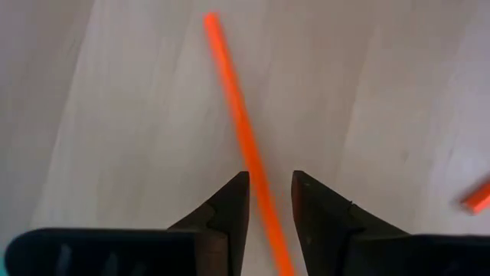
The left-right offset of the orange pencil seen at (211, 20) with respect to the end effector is 3 cm to the left.
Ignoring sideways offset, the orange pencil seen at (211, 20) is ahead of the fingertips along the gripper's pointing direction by 4 cm.
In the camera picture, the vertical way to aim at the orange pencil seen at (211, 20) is up.
